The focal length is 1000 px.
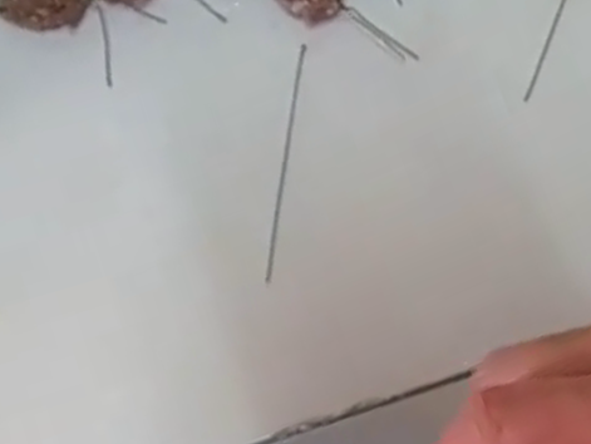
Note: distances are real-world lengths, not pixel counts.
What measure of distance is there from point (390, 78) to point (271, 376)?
0.126 m

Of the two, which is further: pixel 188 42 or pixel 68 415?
pixel 188 42

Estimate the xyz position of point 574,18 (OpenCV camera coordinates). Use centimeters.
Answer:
(11.3, -8.2, 40.1)

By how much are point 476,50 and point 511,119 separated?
3.3 cm

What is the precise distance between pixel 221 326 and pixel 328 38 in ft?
0.407

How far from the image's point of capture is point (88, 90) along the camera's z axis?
386 mm

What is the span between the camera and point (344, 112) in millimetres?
383

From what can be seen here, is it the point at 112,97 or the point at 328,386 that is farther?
the point at 112,97

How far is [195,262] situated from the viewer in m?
0.359

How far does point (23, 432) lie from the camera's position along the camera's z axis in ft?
1.099

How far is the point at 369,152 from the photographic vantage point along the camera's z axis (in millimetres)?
377

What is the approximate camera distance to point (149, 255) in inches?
14.14

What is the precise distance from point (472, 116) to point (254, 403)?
138mm

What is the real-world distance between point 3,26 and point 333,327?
0.590 feet

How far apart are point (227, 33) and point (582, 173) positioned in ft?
0.486

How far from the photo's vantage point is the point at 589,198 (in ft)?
1.227

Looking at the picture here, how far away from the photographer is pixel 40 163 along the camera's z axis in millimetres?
373

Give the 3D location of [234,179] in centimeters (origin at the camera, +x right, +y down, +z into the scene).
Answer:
(-2.3, -1.6, 37.1)

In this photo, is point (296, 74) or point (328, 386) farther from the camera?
point (296, 74)

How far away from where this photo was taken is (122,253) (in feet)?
1.178

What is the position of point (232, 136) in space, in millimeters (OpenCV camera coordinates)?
(-24, -33, 378)
